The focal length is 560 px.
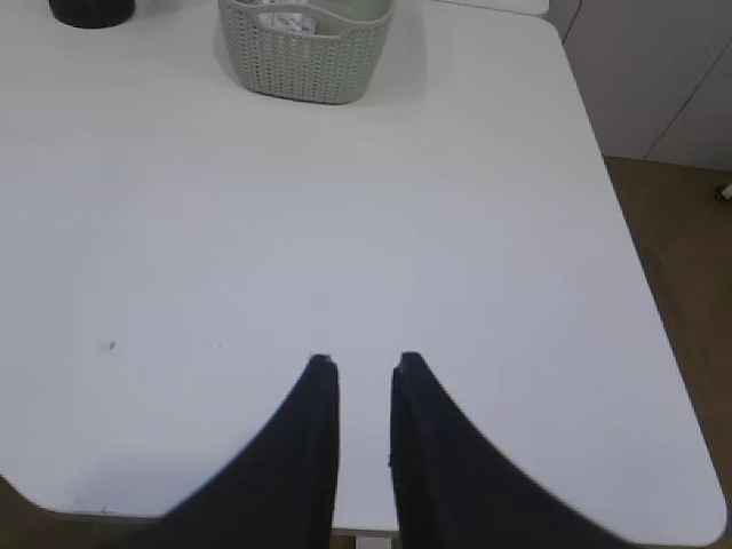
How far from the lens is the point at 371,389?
1.174ft

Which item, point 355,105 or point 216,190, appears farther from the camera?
point 355,105

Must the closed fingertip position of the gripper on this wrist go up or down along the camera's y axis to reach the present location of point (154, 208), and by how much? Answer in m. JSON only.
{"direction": "up", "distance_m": 0.059}

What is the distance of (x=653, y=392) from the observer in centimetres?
38.6

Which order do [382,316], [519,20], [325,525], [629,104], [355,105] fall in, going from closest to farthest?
[325,525] < [382,316] < [355,105] < [519,20] < [629,104]

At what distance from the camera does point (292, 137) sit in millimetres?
495

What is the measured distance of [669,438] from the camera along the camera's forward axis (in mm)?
366

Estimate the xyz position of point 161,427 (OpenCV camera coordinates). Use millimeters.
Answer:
(-119, 100, 326)

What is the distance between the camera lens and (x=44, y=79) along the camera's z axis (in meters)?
0.495

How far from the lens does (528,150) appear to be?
0.530m

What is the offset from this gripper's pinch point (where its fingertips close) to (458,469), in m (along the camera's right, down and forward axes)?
(0.013, 0.004, -0.046)

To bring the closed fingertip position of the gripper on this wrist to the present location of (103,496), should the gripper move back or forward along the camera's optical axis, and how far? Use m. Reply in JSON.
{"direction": "forward", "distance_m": 0.179}

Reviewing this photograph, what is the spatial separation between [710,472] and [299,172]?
0.362 meters

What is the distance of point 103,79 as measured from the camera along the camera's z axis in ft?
1.661

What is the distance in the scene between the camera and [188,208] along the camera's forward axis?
0.427 meters

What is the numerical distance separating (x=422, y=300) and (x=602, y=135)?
1262mm

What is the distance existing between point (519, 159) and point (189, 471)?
378 millimetres

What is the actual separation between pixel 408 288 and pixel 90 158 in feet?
0.886

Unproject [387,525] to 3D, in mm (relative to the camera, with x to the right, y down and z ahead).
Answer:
(10, 150, 310)

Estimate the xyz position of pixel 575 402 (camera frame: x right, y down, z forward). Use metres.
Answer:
(0.137, 0.099, 0.373)

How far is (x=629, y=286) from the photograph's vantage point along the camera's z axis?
443 millimetres

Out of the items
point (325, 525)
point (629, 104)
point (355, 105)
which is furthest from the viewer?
point (629, 104)

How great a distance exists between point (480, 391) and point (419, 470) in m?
0.300

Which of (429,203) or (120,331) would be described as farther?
(429,203)

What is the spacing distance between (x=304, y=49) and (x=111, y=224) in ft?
0.688

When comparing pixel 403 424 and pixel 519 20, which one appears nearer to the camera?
pixel 403 424

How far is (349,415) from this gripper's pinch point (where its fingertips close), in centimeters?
23.6
